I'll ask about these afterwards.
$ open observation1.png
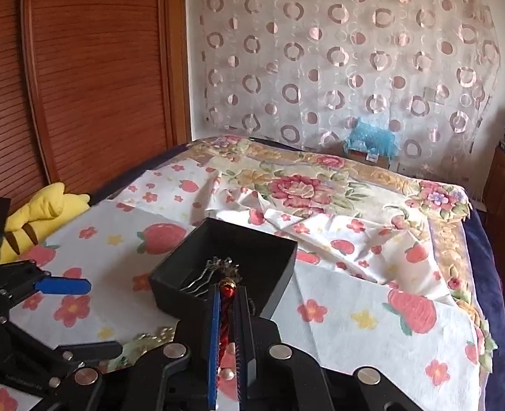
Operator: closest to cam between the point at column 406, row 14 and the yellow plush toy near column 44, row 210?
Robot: yellow plush toy near column 44, row 210
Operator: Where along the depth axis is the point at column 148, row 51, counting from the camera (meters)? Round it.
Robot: 1.10
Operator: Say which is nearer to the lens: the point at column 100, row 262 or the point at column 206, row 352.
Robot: point at column 206, row 352
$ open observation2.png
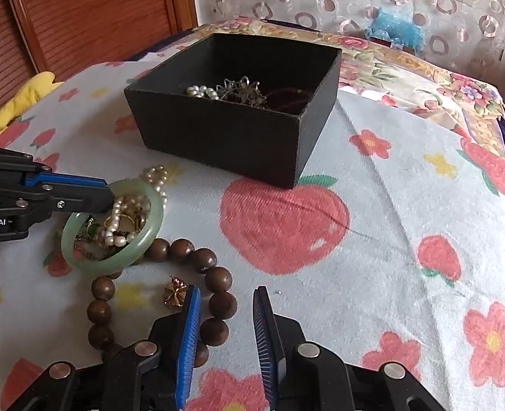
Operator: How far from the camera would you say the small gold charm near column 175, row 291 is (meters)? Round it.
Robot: 0.14
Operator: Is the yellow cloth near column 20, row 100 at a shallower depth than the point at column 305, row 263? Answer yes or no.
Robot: no
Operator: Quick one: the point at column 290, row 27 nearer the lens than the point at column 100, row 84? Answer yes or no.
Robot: no
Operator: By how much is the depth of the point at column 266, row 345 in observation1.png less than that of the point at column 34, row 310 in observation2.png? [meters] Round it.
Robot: 0.05
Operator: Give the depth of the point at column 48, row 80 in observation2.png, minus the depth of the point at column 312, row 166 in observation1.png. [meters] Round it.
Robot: -0.83
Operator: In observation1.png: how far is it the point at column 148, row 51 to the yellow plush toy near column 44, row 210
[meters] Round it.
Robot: 0.89
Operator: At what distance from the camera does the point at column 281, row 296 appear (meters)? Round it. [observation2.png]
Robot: 0.14
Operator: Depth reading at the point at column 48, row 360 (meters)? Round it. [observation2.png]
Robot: 0.11
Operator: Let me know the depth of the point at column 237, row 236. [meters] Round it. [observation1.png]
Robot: 0.36
